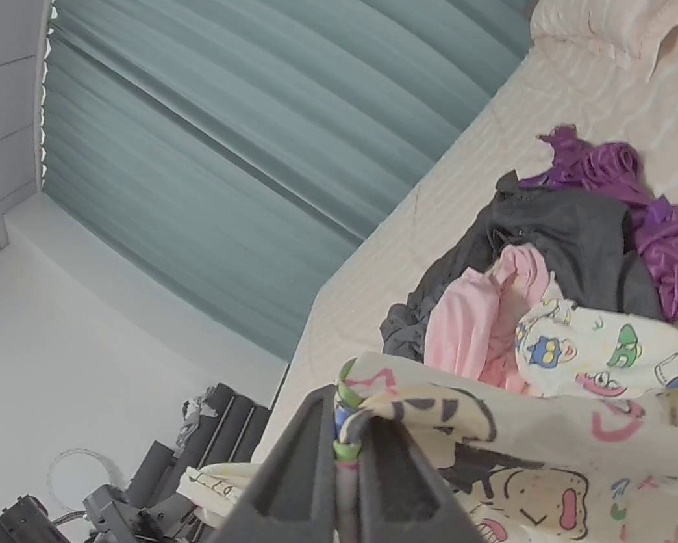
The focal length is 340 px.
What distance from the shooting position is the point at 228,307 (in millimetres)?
2730

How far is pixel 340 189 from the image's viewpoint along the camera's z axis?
176.7 cm

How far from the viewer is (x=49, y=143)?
6.809 feet

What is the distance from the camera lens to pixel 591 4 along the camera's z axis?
43.8cm

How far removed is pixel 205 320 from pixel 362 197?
185.4 centimetres

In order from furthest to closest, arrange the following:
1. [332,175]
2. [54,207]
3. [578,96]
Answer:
[54,207] → [332,175] → [578,96]

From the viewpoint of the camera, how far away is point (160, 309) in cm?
264.4

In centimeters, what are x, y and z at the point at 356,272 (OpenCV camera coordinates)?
(7.1, 0.4, 139.3)

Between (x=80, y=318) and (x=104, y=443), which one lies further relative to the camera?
(x=80, y=318)

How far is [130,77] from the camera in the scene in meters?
1.56

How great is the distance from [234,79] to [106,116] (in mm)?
1067

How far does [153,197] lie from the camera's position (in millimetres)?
2139

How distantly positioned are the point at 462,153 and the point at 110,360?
3.00 metres

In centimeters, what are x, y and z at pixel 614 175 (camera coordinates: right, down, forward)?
(34.3, -10.5, 33.3)

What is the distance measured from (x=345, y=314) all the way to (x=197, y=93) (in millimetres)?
1396

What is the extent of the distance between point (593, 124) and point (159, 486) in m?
2.87

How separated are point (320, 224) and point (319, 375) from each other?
106.4 centimetres

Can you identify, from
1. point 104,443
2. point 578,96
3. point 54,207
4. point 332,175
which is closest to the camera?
point 578,96

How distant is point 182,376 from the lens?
8.956 feet

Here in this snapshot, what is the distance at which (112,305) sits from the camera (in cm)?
242.8

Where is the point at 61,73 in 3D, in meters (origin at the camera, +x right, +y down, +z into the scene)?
(-1.947, -1.284, 1.640)

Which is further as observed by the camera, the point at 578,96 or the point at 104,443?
the point at 104,443

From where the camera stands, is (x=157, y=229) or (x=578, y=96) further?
(x=157, y=229)
